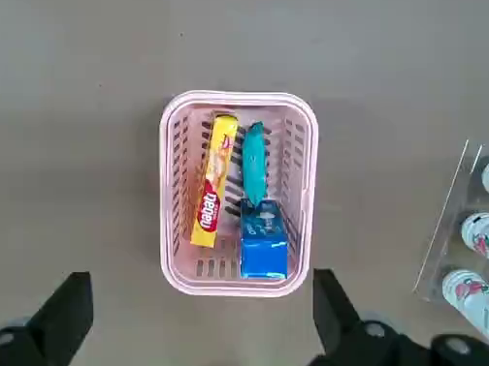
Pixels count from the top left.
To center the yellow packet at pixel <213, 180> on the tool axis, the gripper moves 1.1 centimetres to the left and 4.5 centimetres down.
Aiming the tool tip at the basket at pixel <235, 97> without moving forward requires 1.8 centimetres to the right and 7.4 centimetres up.
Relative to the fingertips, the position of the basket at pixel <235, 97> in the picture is higher.
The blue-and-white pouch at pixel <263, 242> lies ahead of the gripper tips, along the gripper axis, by 31.3 centimetres.
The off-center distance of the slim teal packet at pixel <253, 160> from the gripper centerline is 5.0 centimetres to the right.
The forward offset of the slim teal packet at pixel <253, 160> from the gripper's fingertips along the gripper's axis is 43.3 centimetres.
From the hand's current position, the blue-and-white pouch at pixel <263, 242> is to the right.
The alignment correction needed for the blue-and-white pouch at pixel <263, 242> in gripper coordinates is 5.5 centimetres to the right and 11.1 centimetres down.
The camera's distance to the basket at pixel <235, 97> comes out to 46.4 centimetres.
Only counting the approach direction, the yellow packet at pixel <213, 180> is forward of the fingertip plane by 38.3 centimetres.
